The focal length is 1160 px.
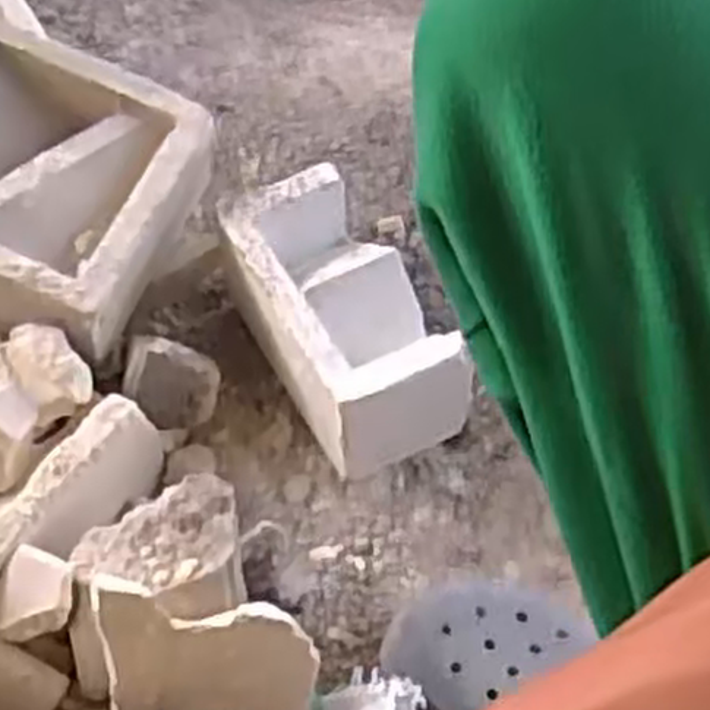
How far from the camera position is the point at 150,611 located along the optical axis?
649 mm

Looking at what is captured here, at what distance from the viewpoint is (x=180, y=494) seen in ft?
2.319

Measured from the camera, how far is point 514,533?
812 mm

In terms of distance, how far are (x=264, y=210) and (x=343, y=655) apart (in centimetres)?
32.9

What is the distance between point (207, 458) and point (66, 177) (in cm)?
22.5

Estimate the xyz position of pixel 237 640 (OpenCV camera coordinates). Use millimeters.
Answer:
(-67, 163, 654)

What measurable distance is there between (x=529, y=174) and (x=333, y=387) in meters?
0.357

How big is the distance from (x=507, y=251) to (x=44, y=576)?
383mm

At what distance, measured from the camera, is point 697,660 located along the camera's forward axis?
1.269 ft

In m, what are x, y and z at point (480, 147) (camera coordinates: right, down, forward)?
(0.044, -0.074, 0.424)

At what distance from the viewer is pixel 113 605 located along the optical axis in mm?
643

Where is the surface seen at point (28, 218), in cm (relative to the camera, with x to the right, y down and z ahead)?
(-22.9, -9.6, 80.5)

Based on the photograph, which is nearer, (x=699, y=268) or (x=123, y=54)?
(x=699, y=268)

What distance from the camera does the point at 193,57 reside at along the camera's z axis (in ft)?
3.552

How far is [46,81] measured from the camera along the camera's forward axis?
33.70 inches

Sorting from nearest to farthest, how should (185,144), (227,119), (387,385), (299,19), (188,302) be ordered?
(387,385) → (185,144) → (188,302) → (227,119) → (299,19)

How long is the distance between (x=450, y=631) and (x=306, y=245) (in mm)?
338

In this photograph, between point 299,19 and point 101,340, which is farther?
point 299,19

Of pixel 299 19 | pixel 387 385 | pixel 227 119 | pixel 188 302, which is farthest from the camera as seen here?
pixel 299 19

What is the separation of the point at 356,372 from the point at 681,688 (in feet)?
1.306

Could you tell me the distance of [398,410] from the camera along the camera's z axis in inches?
30.77

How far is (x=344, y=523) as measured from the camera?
2.656 feet
